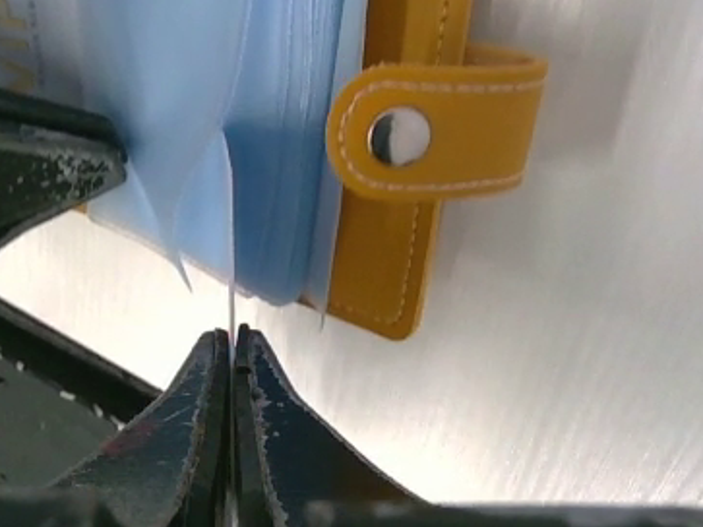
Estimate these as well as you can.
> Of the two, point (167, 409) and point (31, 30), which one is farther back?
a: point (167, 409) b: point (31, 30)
b
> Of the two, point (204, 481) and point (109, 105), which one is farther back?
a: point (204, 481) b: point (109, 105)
b
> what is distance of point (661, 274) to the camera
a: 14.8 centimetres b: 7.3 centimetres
a
